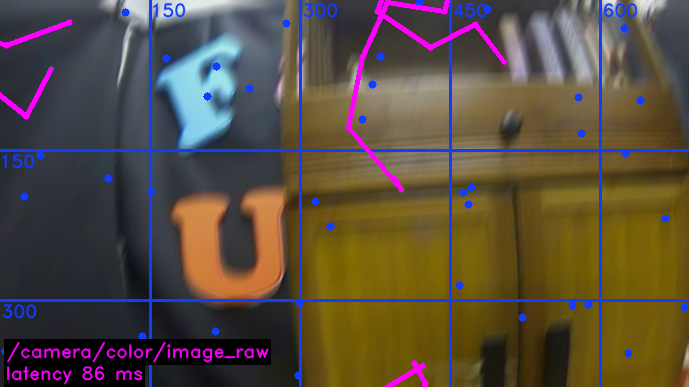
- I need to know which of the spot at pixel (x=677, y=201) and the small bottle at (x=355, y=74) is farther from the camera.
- The small bottle at (x=355, y=74)
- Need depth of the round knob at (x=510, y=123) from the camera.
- 39.6cm
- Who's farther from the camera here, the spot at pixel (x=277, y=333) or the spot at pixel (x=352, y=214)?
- The spot at pixel (x=277, y=333)
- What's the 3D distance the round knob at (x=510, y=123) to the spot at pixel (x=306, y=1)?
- 45.1cm
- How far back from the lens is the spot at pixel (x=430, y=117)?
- 41.8cm
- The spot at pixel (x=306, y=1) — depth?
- 61.4cm
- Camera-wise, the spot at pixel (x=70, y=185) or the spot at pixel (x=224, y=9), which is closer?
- The spot at pixel (x=70, y=185)
